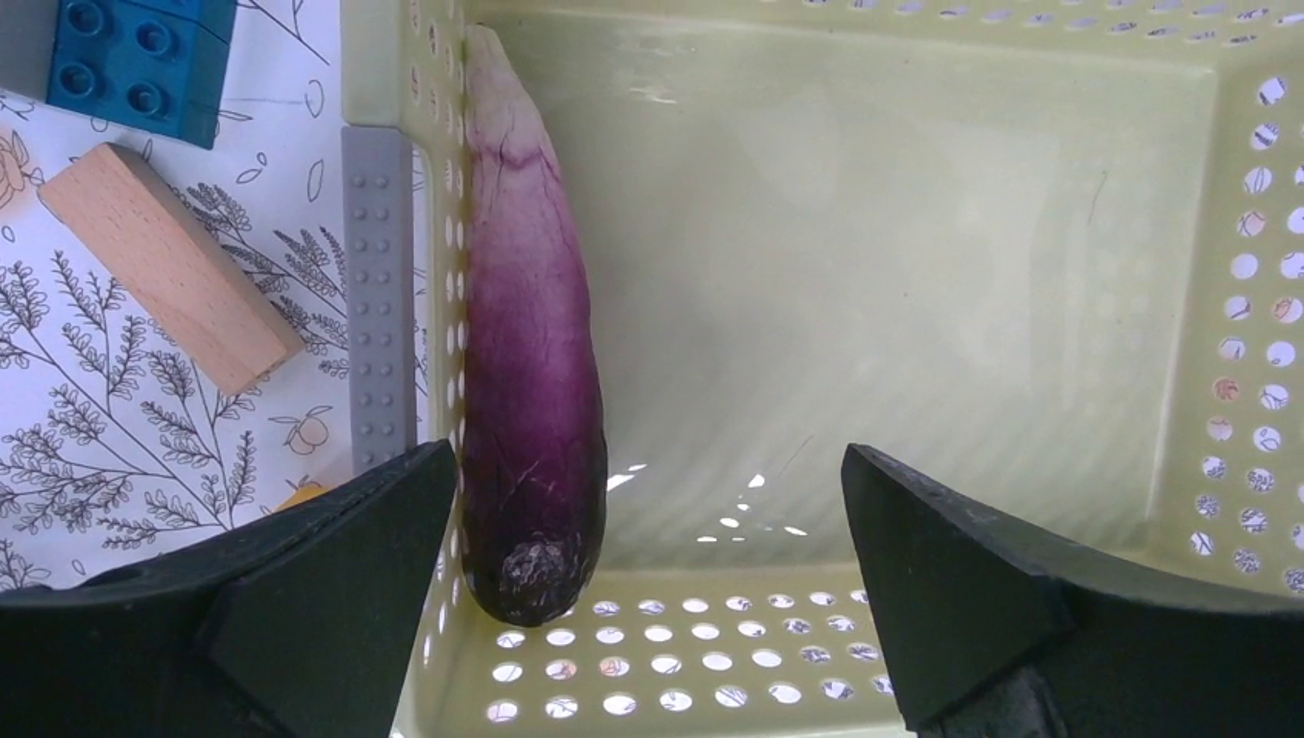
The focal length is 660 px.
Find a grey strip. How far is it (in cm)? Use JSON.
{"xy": [377, 292], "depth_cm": 13.6}
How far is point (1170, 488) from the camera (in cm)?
26.2
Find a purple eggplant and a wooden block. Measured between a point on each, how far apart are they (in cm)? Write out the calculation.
Purple eggplant: at (531, 400), depth ≈ 18.6 cm
Wooden block: at (162, 262), depth ≈ 19.0 cm
Difference across the image ≈ 11.5 cm
Depth difference = 19.0 - 18.6 = 0.4 cm
Straight-line distance = √(difference across the image² + depth difference²) = √(11.5² + 0.4²) = 11.5 cm
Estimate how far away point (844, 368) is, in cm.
24.0
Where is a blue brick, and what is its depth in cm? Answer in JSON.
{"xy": [139, 62], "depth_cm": 18.2}
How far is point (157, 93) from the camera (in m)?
0.181
